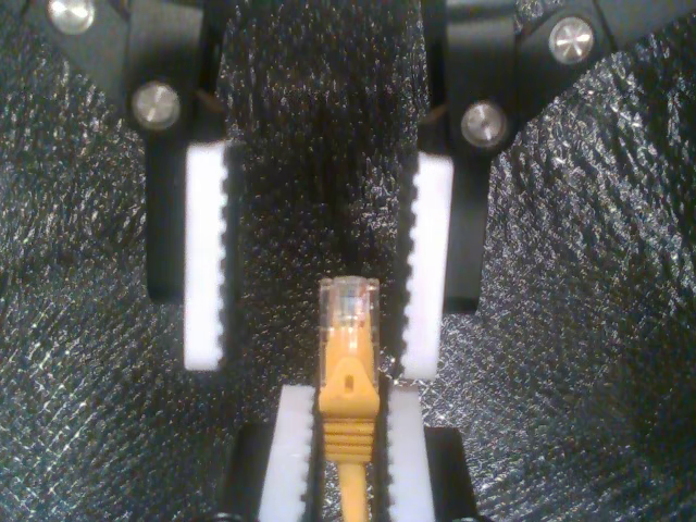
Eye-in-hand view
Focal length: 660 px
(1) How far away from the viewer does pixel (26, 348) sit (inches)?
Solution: about 16.0 inches
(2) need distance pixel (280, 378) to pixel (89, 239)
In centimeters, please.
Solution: about 14.3 centimeters
